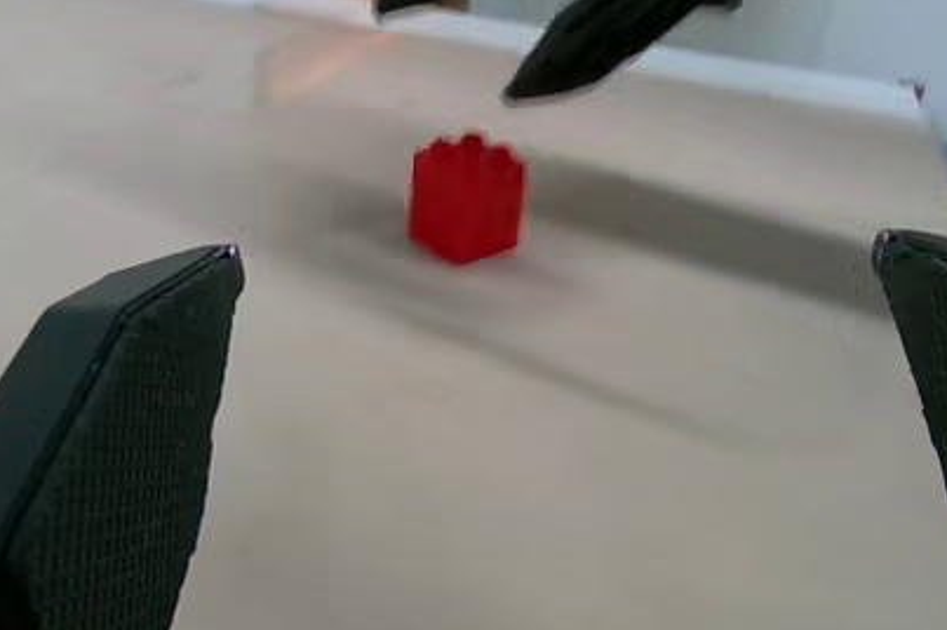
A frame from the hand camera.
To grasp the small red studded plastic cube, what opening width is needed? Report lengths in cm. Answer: 4.2 centimeters.
